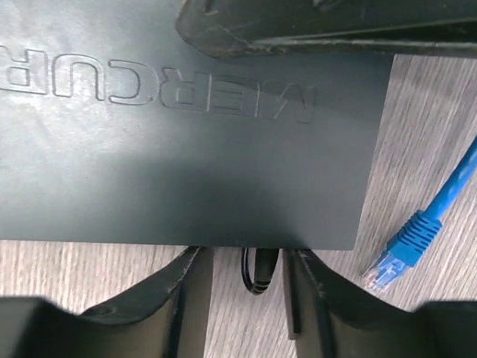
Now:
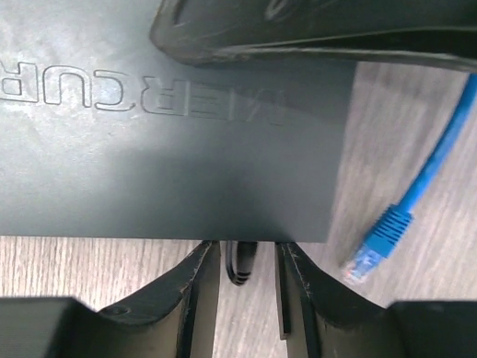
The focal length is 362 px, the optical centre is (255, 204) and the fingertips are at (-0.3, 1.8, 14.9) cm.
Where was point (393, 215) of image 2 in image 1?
[421, 222]
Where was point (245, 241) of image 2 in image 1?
[264, 248]
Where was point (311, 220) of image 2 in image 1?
[336, 226]
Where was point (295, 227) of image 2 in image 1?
[316, 234]
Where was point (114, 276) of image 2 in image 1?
[122, 282]
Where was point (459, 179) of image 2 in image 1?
out of view
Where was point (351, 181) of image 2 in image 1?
[375, 185]
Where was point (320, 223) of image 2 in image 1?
[346, 229]
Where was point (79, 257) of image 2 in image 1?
[86, 262]
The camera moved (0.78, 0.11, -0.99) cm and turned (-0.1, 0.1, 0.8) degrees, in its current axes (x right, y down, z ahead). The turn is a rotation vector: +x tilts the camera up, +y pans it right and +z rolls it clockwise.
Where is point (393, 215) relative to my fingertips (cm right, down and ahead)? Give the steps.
Match in image 1: (421, 222)
Lens distortion: small
Without the rotation = (421, 222) rotated by (0.1, -0.1, -0.8) degrees = (420, 219)
Disparity in x = 420 − 393 = 27 px
Pixels from centre = 420 − 255 = 165 px
Depth = (focal length × move right − pixels from centre × move ahead) / disparity = (362 × 0.78 − 165 × (-0.99)) / 27 = (282.36 − (-163.35)) / 27 = 445.71 / 27 = 16.5 cm
Right of the camera = (x − centre x) × depth / focal length = (393 − 255) × 16.5 / 362 = 6.3 cm
Down from the camera = (y − centre y) × depth / focal length = (215 − 204) × 16.5 / 362 = 0.5 cm
From the fingertips = (right, down, depth) − fingertips = (6.3, 0.5, 16.5) − (-0.3, 1.8, 14.9) = (6.6, -1.3, 1.6) cm
Is that point where the fingertips would close? no
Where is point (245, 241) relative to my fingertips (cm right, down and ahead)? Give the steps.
Match in image 1: (264, 248)
Lens distortion: small
Without the rotation = (264, 248) rotated by (0.1, -0.1, -0.8) degrees = (264, 247)
Disparity in x = 264 − 245 = 19 px
Pixels from centre = 264 − 255 = 9 px
Depth = (focal length × move right − pixels from centre × move ahead) / disparity = (362 × 0.78 − 9 × (-0.99)) / 19 = (282.36 − (-8.91)) / 19 = 291.27 / 19 = 15.3 cm
Right of the camera = (x − centre x) × depth / focal length = (245 − 255) × 15.3 / 362 = -0.4 cm
Down from the camera = (y − centre y) × depth / focal length = (241 − 204) × 15.3 / 362 = 1.6 cm
From the fingertips = (right, down, depth) − fingertips = (-0.4, 1.6, 15.3) − (-0.3, 1.8, 14.9) = (-0.1, -0.2, 0.4) cm
Is that point where the fingertips would close? yes
